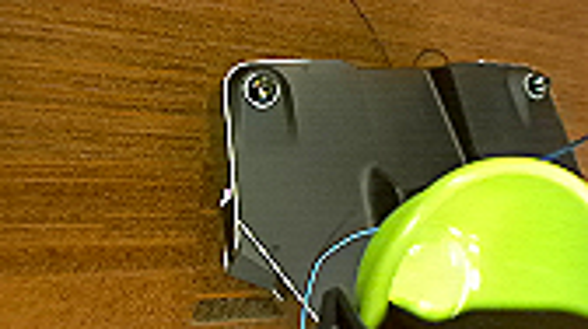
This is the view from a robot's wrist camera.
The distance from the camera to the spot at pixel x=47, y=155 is 65.8 cm.
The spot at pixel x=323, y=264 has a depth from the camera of 43.0 cm.
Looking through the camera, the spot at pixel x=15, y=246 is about 62.5 cm away.
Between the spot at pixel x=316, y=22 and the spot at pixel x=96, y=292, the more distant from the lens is the spot at pixel x=316, y=22.
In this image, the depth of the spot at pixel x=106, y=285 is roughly 64.8 cm.
